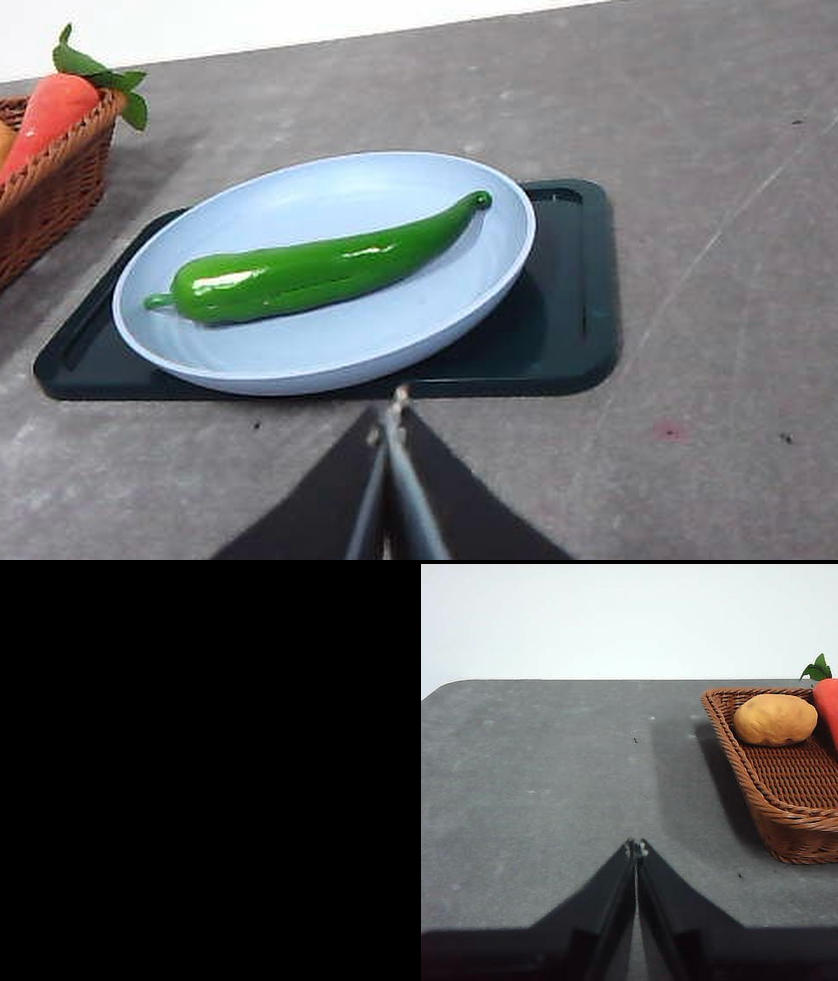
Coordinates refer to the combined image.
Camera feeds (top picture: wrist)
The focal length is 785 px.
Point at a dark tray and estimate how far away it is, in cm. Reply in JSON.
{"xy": [575, 295], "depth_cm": 34.8}
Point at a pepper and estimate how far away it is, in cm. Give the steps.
Position in the image: (311, 269)
Edges: (151, 308), (459, 234)
Span in the image = √((459 − 151)² + (308 − 234)²) = 317 px
True span ≈ 15.2 cm
Distance = focal length × true span ÷ span in the image = 785 × 15.2 ÷ 317 = 37.6 cm
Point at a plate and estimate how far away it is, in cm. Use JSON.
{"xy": [470, 277], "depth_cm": 36.8}
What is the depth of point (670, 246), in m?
0.37
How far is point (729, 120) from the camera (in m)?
0.46
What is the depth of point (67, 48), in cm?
53.1
